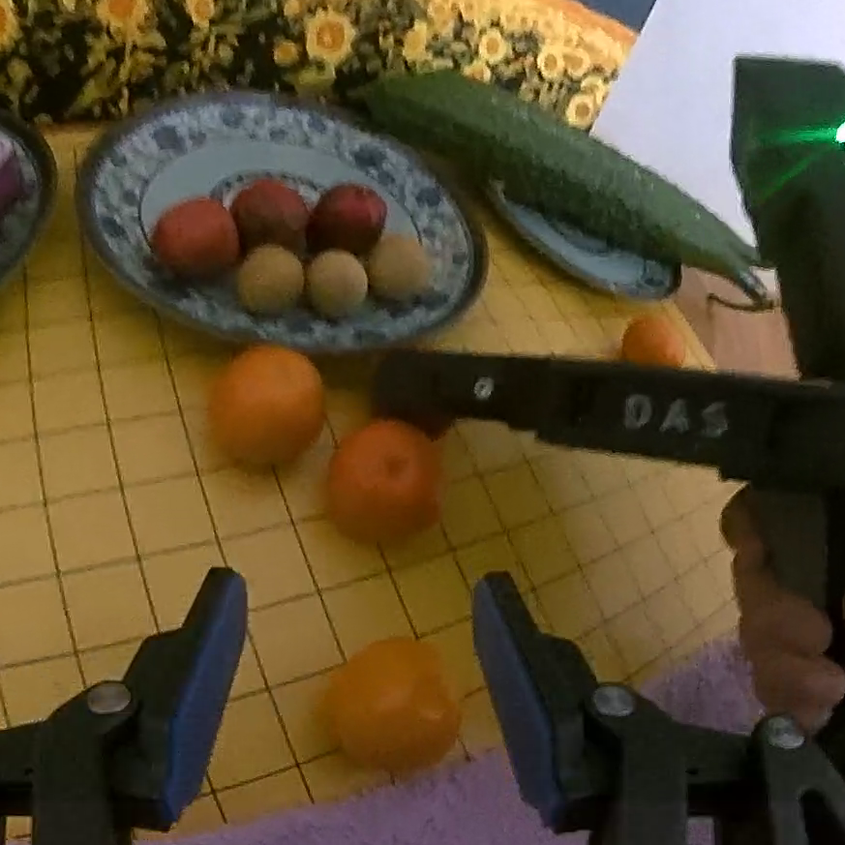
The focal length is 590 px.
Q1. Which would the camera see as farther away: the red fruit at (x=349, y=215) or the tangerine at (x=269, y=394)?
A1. the red fruit

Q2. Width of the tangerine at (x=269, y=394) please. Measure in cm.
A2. about 3.3 centimetres

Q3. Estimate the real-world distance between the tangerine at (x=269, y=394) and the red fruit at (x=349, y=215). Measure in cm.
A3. about 8.9 centimetres

